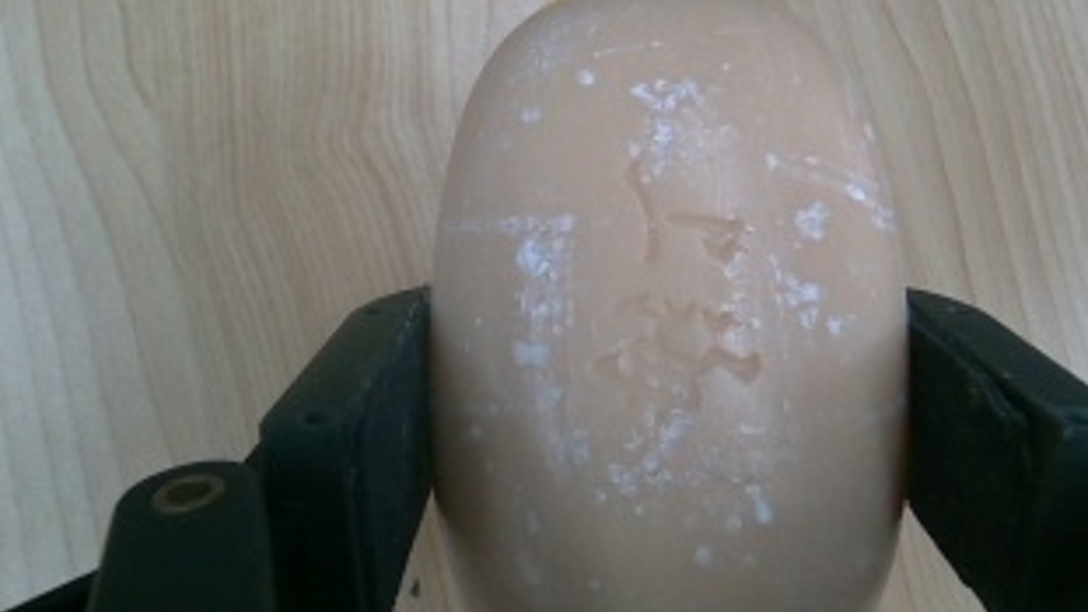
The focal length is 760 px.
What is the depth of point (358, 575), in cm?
6.8
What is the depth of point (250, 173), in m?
0.187
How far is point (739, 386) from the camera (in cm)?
7.4
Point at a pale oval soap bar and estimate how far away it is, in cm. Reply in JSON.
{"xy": [669, 285], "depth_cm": 7.4}
